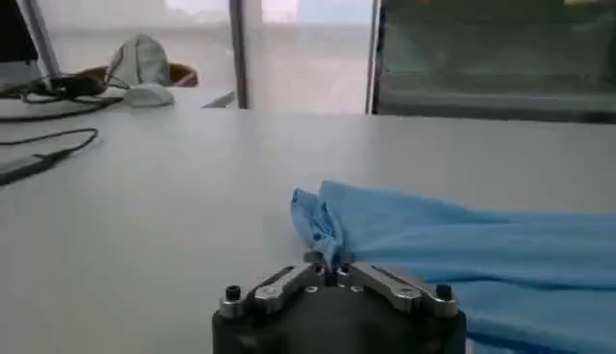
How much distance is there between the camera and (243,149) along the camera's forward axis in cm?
37.0

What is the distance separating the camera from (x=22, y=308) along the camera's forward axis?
179 mm

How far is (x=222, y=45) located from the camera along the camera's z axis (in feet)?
5.65

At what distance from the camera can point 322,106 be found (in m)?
1.75

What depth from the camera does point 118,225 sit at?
9.67 inches

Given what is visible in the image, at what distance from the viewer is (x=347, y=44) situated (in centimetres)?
157.1

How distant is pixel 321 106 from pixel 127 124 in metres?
1.38

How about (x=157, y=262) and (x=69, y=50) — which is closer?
(x=157, y=262)

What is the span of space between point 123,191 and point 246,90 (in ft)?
5.29

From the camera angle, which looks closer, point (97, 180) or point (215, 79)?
point (97, 180)

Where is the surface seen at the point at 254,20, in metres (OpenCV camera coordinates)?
(-0.279, -0.822, 1.620)

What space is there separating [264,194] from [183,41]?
5.845 feet

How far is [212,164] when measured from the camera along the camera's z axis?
33.8cm

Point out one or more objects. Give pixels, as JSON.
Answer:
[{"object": "blue T-shirt", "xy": [462, 261]}]

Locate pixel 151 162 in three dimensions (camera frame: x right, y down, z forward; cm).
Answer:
(-17.2, -2.1, 34.6)

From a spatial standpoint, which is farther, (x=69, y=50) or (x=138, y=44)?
(x=69, y=50)

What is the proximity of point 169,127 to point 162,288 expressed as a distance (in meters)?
0.31

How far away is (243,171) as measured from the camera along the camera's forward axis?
321 mm
